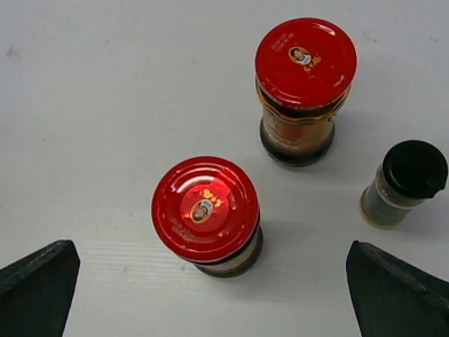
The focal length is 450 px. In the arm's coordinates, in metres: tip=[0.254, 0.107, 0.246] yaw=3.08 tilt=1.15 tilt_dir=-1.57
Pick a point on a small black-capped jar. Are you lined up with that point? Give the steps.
Small black-capped jar: at (412, 171)
Going straight down, the gripper lands at: (251, 294)
Offset right in the image ≈ 0.112 m
Offset up in the image ≈ 0.070 m
Image right, in the arm's axes = (cos(yaw), sin(yaw)) = (cos(3.08), sin(3.08)) = (-0.998, 0.062)
Image up, in the arm's axes = (-sin(yaw), cos(yaw)) = (-0.062, -0.998)
Move = offset right · image right + offset up · image up = 0.112 · (-0.998, 0.062) + 0.070 · (-0.062, -0.998) = (-0.116, -0.063) m
New position = tip + move = (0.254, 0.107) + (-0.116, -0.063) = (0.138, 0.044) m
Distance to move = √((-0.116)² + (-0.063)²) = 0.132 m
Lined up (within 0.02 m)? 0.132 ≥ 0.02, so no
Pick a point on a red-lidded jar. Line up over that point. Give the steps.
Red-lidded jar: at (204, 201)
Going straight down, the gripper lands at: (251, 294)
Offset right in the image ≈ -0.020 m
Offset up in the image ≈ 0.047 m
Image right, in the arm's axes = (cos(yaw), sin(yaw)) = (cos(3.08), sin(3.08)) = (-0.998, 0.062)
Image up, in the arm's axes = (-sin(yaw), cos(yaw)) = (-0.062, -0.998)
Move = offset right · image right + offset up · image up = -0.020 · (-0.998, 0.062) + 0.047 · (-0.062, -0.998) = (0.017, -0.048) m
New position = tip + move = (0.254, 0.107) + (0.017, -0.048) = (0.271, 0.059) m
Distance to move = √(0.017² + (-0.048)²) = 0.051 m
Lined up before moving (within 0.02 m)? 0.051 ≥ 0.02, so no
